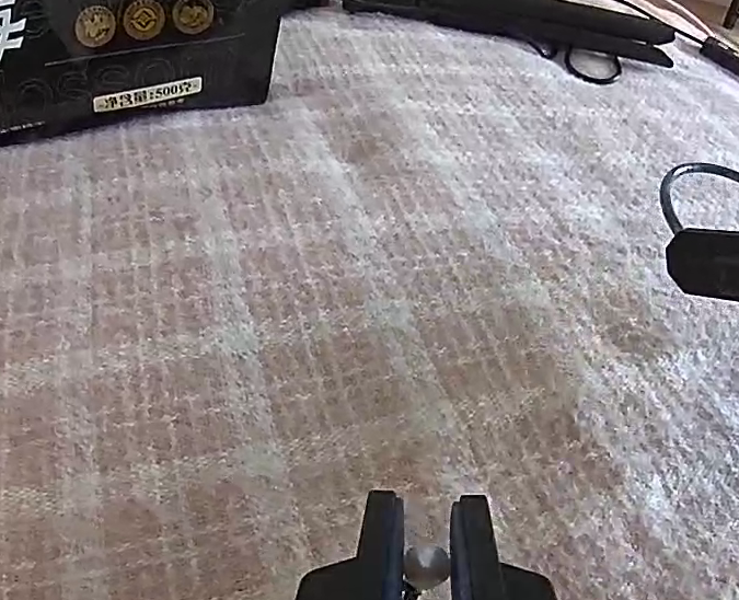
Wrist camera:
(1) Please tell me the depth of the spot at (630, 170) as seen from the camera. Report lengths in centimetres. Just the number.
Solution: 29.6
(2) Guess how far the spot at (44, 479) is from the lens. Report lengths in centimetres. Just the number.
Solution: 15.2
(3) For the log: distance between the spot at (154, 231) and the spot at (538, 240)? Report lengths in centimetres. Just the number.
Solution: 13.7
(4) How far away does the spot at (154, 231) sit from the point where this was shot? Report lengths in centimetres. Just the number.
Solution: 22.1
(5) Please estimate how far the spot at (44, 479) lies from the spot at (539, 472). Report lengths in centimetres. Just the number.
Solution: 12.9
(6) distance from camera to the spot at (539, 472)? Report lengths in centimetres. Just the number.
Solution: 17.2
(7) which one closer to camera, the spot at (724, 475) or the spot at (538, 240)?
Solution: spot at (724, 475)
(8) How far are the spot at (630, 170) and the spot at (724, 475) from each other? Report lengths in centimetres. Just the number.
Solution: 16.5
